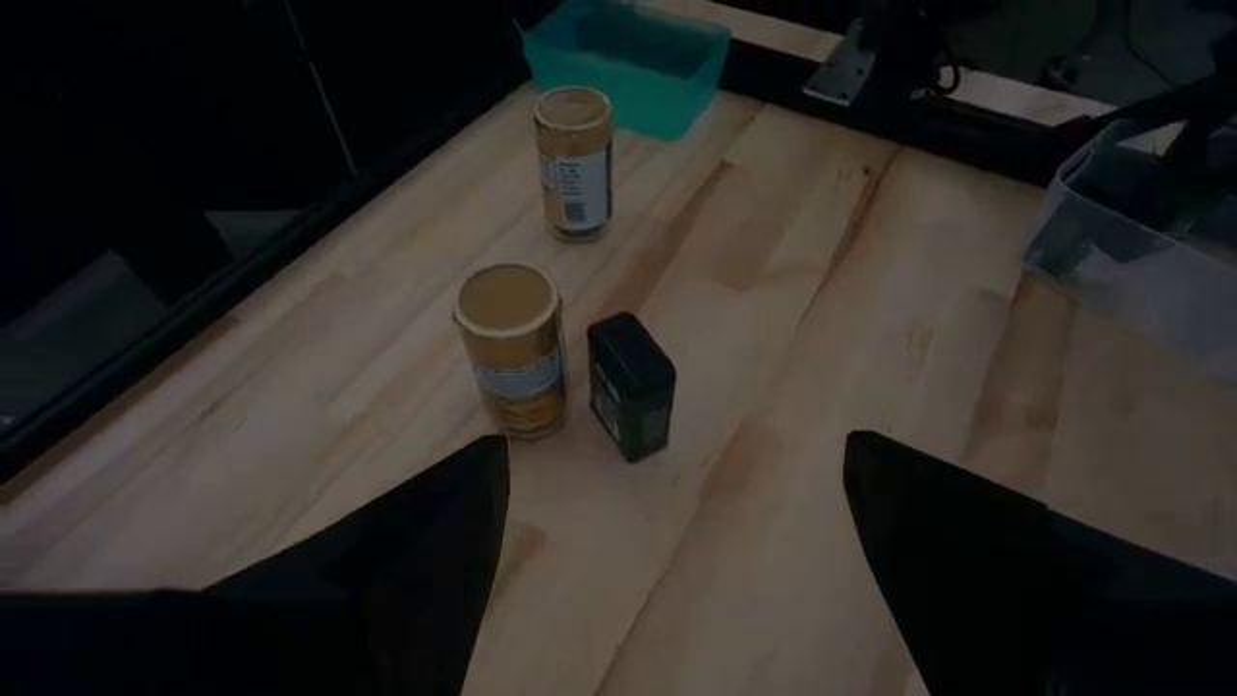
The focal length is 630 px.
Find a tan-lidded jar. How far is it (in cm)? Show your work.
Pixel: (573, 115)
Opposite edges: (573, 87), (573, 240)
Size in pixels = 240 - 87 = 153 px
True size ≈ 11.9 cm
Distance = focal length × true size / size in pixels = 630 × 11.9 / 153 = 49.0 cm
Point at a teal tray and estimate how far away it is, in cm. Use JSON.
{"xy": [625, 49], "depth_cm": 70.9}
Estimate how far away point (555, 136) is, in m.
0.45
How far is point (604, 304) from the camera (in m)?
0.49
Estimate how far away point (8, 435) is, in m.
0.40
